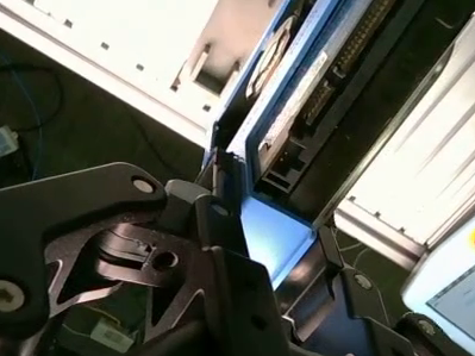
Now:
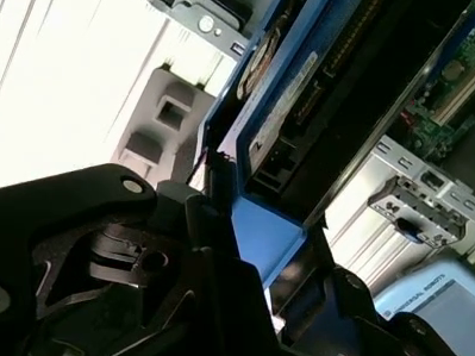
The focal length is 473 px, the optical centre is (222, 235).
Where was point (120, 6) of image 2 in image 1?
out of view
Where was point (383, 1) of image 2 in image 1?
moved
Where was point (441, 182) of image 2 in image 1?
out of view
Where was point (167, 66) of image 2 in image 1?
out of view
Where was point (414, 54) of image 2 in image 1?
moved
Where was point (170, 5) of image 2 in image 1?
out of view
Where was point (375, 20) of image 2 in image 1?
moved
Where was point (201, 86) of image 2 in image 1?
out of view
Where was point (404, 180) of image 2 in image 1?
out of view
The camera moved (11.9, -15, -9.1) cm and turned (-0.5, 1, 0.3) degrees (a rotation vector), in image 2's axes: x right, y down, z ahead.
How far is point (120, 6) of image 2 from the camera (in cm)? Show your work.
Match in image 1: out of view, so can't triangulate
Depth by eye ≈ 44.5 cm
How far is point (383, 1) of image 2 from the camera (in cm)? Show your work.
Match in image 1: it moved, so can't triangulate
Depth by eye ≈ 11.5 cm
